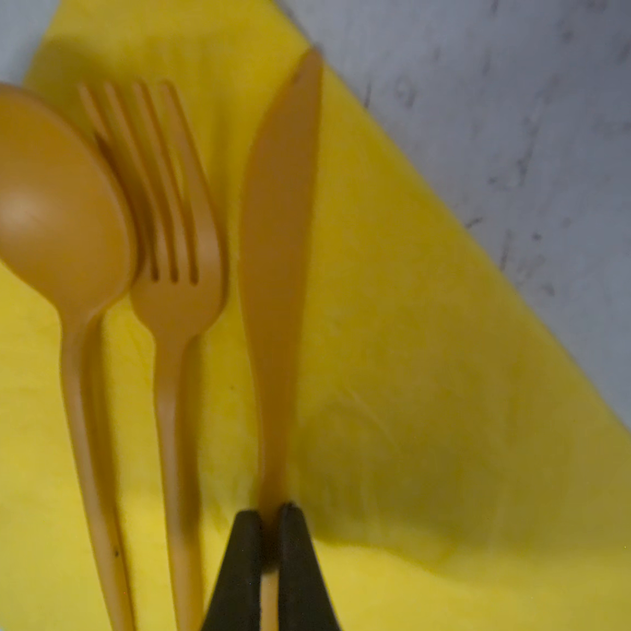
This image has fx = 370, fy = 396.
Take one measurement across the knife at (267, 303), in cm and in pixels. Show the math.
Actual size ≈ 1.4 cm
Opposite edges: (241, 301), (302, 306)
Apparent size = √((302 - 241)² + (306 - 301)²) = 61 px
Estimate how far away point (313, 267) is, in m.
0.08
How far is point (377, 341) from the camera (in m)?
0.08
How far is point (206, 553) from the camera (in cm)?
10.9
